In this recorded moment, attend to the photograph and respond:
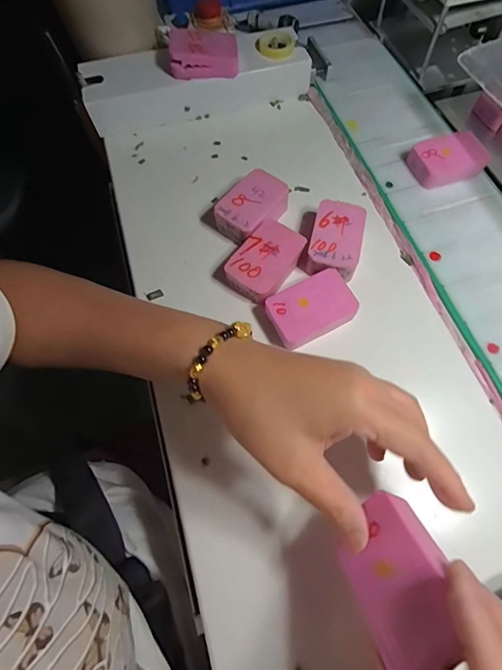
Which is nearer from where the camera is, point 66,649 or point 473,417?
point 66,649

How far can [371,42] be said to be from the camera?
0.444 m

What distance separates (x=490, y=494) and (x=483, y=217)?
0.823 ft

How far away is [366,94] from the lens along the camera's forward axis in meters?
0.417

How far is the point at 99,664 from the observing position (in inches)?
8.29

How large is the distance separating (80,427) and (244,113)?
42.6cm

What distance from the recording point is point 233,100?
1.361ft

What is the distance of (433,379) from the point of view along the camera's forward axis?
12.58 inches

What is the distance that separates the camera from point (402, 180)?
0.372 meters

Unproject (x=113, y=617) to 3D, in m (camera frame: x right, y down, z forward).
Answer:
(-0.074, 0.154, 0.236)

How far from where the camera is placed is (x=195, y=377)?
0.697 feet

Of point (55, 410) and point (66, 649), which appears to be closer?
point (66, 649)

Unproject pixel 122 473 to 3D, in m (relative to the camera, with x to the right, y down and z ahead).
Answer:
(-0.125, 0.132, 0.405)

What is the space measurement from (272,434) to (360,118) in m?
0.390

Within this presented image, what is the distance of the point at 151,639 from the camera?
0.928 ft

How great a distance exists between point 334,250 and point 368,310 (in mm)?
66

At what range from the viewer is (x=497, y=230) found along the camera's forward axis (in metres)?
0.344

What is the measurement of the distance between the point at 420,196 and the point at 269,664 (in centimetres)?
39.8

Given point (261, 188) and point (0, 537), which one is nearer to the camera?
point (0, 537)

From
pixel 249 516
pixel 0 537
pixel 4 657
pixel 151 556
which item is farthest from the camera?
pixel 151 556

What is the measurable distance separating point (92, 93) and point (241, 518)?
1.441 ft

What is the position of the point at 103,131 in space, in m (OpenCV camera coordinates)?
(-0.164, -0.232, 0.413)

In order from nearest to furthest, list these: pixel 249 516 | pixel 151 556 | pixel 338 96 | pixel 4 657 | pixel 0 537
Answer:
pixel 4 657, pixel 0 537, pixel 249 516, pixel 151 556, pixel 338 96
